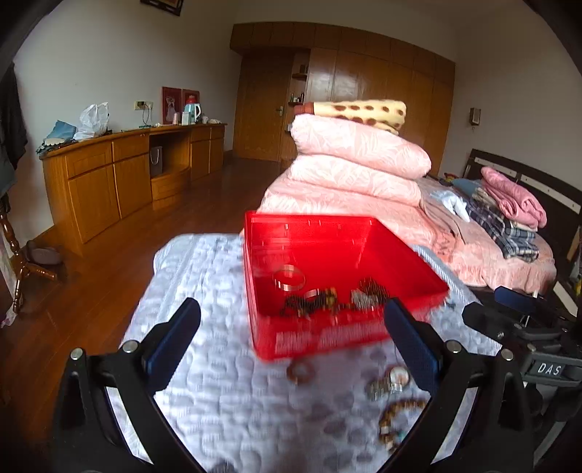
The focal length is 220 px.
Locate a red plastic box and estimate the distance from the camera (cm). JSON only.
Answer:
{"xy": [312, 342], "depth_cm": 20.4}

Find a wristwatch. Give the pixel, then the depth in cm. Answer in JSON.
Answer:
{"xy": [391, 380], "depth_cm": 18.8}

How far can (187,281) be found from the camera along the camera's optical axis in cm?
29.4

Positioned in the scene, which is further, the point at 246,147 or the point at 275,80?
the point at 246,147

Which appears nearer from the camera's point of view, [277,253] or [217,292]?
[217,292]

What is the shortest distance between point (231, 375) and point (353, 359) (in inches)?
5.27

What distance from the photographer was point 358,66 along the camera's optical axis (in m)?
2.52

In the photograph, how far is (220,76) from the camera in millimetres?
2718

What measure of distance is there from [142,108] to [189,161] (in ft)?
2.60

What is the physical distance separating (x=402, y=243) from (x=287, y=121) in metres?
3.78

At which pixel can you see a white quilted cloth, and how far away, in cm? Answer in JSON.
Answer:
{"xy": [204, 276], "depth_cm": 31.1}

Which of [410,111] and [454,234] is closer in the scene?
[454,234]

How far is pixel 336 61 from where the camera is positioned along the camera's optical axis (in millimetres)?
2537

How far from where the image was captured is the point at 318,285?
1.086 ft

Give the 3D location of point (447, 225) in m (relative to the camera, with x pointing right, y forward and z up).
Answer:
(0.676, 0.805, 0.059)

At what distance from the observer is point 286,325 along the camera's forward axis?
0.598 ft

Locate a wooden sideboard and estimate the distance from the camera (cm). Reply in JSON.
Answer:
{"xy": [120, 170], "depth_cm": 114.6}

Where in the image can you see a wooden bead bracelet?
(394, 418)

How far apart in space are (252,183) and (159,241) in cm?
151.4

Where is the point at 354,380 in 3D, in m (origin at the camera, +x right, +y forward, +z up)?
(0.065, 0.197, -0.149)

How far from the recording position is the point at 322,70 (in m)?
2.65

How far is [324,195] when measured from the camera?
0.91m

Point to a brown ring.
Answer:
[299,372]
